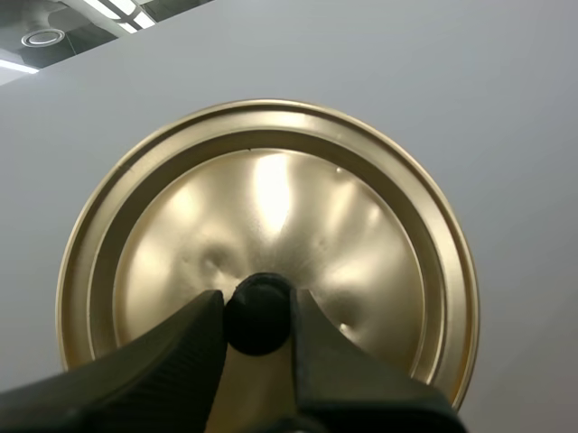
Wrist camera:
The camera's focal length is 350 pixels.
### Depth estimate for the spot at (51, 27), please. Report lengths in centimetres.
~295.2 cm

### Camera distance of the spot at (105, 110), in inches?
~13.7 in

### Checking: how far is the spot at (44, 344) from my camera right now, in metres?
~0.416 m

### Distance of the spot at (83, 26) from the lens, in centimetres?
~295.5 cm

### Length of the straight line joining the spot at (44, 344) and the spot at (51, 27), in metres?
~3.557 m

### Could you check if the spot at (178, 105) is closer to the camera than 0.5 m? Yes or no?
yes

